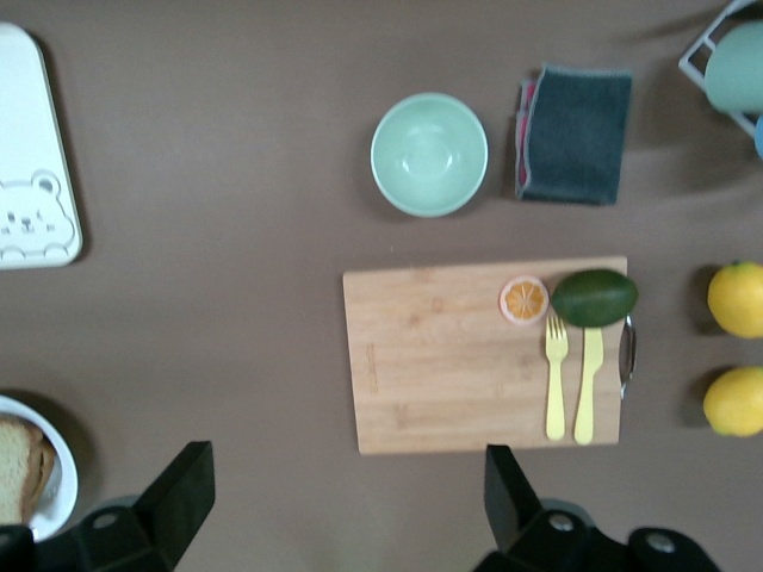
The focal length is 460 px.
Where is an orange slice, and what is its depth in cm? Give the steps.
Pixel: (522, 300)
Edge pixels: (524, 277), (524, 324)
Apparent size = 324 − 277 = 47 px
Real size ≈ 5.7 cm
Distance from the camera = focal length × real size / apparent size = 460 × 5.7 / 47 = 55.8 cm
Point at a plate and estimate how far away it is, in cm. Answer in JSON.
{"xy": [54, 509], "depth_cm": 61.5}
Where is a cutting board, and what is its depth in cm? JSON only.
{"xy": [448, 375], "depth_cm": 57.1}
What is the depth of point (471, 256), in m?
0.551
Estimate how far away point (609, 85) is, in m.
0.489
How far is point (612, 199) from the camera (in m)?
0.511
